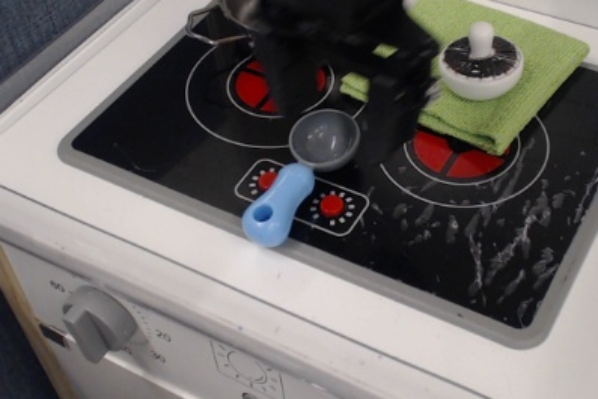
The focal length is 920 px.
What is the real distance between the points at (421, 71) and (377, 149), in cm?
4.8
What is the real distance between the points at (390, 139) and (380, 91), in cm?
2.6
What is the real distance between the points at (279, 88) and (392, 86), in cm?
7.4
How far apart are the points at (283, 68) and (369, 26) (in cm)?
5.9
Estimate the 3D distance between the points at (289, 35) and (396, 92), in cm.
6.7
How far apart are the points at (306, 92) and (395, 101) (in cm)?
7.5
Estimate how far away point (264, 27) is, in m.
0.42
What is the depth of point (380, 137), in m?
0.41
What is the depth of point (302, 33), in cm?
41.7
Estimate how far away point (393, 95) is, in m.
0.39
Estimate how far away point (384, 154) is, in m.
0.41
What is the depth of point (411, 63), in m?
0.39
